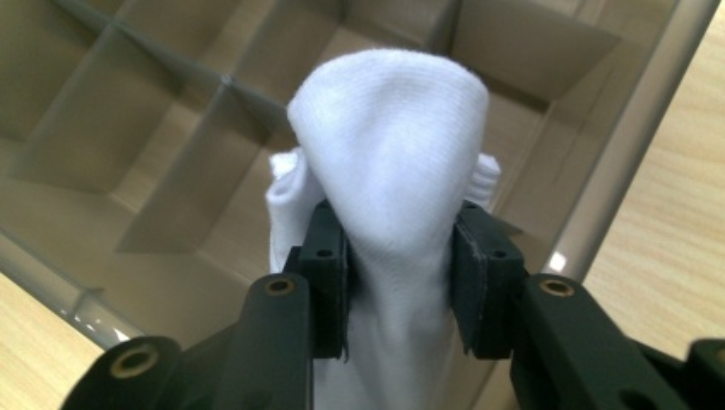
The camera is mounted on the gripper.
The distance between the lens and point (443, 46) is 16 cm.
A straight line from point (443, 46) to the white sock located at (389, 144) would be 10 cm long.
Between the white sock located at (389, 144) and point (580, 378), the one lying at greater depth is the white sock located at (389, 144).
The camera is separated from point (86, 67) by 15 cm.
